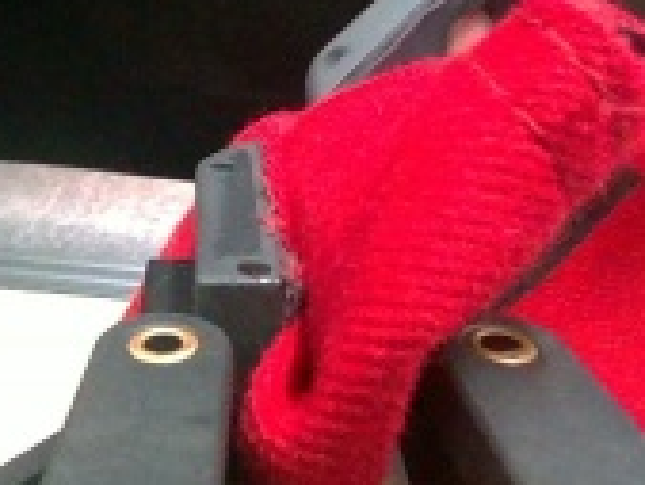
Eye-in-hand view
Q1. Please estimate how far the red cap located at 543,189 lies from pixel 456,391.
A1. ~1.9 centimeters

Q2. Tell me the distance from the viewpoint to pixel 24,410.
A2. ~47.2 centimeters

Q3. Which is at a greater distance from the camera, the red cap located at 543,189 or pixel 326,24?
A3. Pixel 326,24

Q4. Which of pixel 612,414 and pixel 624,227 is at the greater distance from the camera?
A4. Pixel 624,227

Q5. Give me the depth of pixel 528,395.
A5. ~7.3 centimeters

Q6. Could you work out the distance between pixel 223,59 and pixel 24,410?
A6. ~87.9 centimeters

